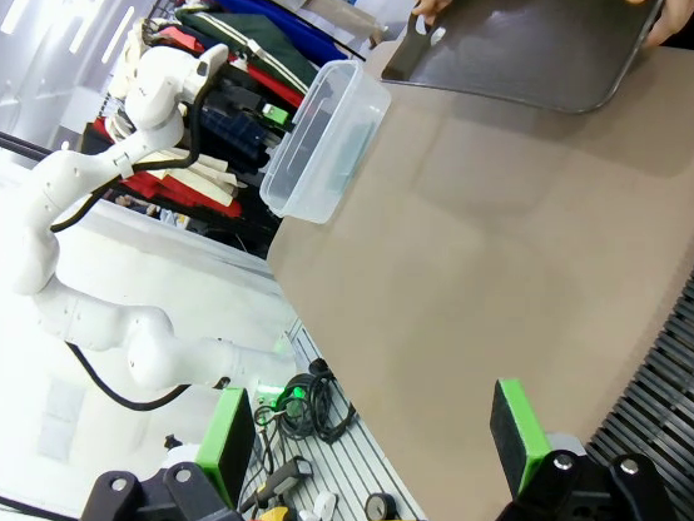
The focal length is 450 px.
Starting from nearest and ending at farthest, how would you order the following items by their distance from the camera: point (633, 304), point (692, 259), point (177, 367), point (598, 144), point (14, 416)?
point (692, 259), point (633, 304), point (598, 144), point (177, 367), point (14, 416)

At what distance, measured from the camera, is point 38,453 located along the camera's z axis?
4.818 ft

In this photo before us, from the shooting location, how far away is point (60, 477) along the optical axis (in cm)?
153.1

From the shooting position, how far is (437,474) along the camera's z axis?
472 millimetres

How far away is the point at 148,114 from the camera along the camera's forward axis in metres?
0.73

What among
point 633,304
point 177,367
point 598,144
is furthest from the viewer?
point 177,367

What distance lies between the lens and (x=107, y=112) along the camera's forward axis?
1464 mm

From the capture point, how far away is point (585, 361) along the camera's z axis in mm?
372

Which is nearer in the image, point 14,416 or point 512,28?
point 512,28

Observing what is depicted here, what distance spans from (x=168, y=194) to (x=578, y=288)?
1.97 metres

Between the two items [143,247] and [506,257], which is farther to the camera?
[143,247]

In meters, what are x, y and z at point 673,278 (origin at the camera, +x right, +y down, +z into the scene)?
(0.283, 0.015, 0.321)

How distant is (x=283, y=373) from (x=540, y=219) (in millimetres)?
733

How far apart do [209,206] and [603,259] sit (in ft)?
6.61

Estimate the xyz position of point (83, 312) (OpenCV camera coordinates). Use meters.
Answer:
(-0.498, 0.096, 0.752)

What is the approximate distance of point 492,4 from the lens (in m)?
0.50

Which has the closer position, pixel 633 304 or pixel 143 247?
pixel 633 304

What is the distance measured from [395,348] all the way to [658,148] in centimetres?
41.6

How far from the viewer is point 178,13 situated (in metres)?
1.47

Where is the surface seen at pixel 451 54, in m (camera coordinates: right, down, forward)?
(0.139, -0.280, 0.559)

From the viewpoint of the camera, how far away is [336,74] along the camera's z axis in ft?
3.06

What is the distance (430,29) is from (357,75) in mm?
194

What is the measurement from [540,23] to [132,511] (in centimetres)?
54.0
